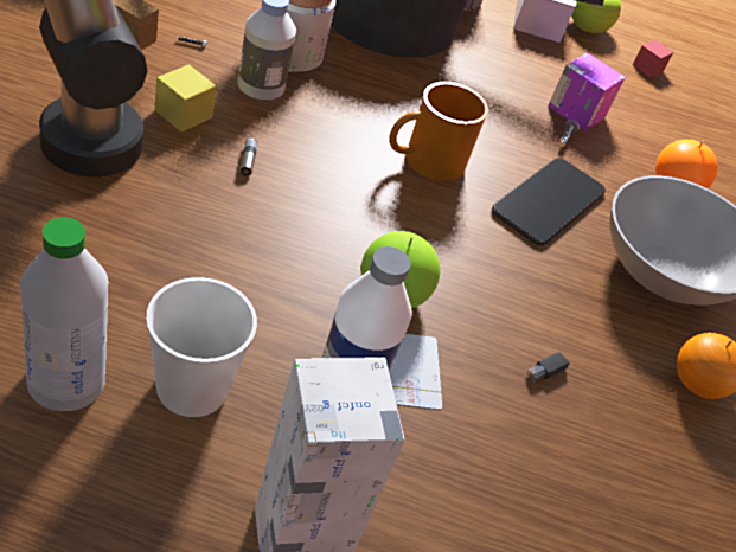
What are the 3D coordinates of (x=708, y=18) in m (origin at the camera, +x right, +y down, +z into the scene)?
(0.552, -0.419, 1.545)

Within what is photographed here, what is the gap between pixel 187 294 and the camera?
31.56 inches

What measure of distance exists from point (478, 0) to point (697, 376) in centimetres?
69.1

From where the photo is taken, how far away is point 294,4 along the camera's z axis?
112.2cm

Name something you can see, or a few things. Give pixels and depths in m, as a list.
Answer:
- box (586, 91): 1.218 m
- bottle (267, 49): 1.090 m
- mug (439, 135): 1.067 m
- plug (548, 366): 0.933 m

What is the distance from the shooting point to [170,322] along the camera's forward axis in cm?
80.9

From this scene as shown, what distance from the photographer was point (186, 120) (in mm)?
1061

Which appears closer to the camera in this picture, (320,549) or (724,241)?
(320,549)

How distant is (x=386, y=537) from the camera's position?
78.0cm

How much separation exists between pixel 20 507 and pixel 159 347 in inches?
6.36

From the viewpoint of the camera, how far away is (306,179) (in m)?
1.06

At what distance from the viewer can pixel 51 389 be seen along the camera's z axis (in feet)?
2.53

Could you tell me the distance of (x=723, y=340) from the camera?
0.94 meters

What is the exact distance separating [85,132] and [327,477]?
1.694ft

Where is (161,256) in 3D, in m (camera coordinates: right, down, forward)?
(-0.205, -0.019, 0.935)

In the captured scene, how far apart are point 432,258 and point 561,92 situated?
0.44 metres

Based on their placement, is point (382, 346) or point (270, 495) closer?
point (270, 495)
